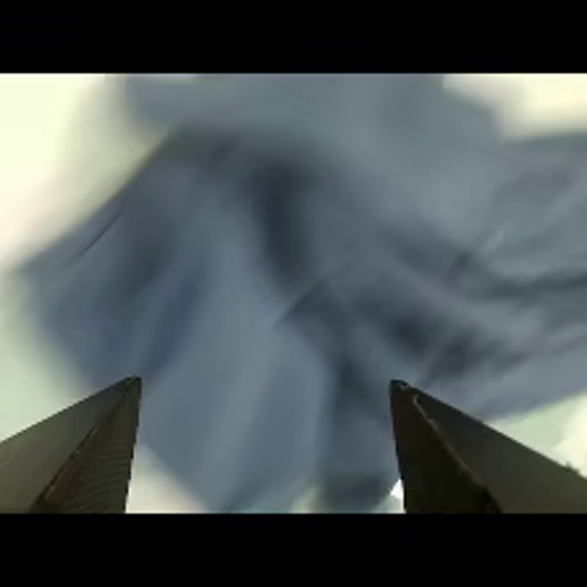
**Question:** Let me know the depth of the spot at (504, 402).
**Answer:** 41.2 cm

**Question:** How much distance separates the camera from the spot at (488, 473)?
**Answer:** 8.0 cm

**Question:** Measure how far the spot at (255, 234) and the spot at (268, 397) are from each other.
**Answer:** 8.7 cm

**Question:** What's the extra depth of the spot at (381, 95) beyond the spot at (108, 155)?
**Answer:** 5.4 cm

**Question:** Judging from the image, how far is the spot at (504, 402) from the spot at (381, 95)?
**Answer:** 21.7 cm

